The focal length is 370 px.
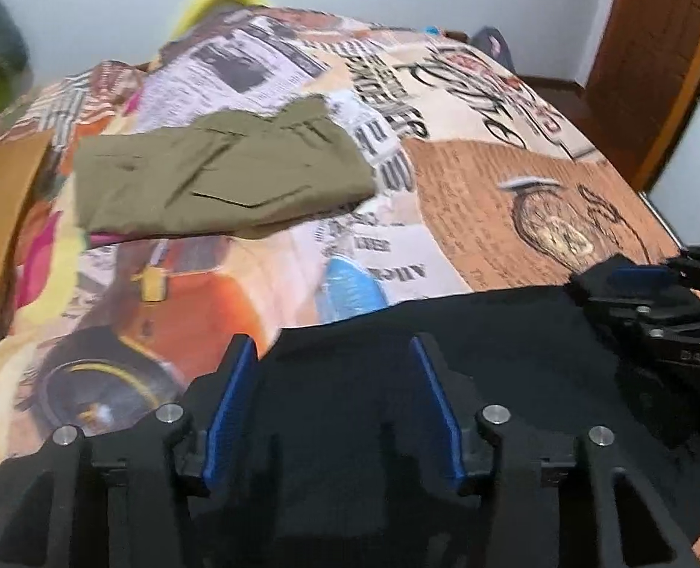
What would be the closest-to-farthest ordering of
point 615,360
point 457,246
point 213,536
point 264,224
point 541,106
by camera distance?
point 213,536 → point 615,360 → point 457,246 → point 264,224 → point 541,106

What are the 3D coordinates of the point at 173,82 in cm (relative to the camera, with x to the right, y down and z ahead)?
(-29.1, -32.7, 49.4)

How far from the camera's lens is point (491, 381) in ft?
0.625

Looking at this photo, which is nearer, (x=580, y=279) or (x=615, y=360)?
(x=615, y=360)

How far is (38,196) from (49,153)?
11.3 centimetres

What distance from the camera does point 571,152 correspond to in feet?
1.456

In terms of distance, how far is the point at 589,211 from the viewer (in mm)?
381

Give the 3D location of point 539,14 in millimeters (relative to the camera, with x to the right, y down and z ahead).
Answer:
(1051, -1412, 1399)

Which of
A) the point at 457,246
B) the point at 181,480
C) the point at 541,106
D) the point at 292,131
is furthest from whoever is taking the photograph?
the point at 541,106

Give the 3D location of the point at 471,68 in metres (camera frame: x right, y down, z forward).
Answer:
(0.210, -0.357, 0.522)

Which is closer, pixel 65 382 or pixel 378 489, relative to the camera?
pixel 378 489

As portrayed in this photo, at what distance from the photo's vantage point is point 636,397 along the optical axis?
0.172 metres

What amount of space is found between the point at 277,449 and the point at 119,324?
160mm

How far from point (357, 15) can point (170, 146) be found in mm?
1359

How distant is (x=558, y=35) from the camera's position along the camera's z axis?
1.534 m

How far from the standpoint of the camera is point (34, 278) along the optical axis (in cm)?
28.3

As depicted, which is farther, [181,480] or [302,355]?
[302,355]

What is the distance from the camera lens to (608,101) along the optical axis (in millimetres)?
1622

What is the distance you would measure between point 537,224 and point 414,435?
262 mm

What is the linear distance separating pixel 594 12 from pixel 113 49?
2588 millimetres

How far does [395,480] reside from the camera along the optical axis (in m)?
0.172

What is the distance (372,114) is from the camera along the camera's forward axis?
41.1 centimetres

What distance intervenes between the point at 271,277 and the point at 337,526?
0.669 ft
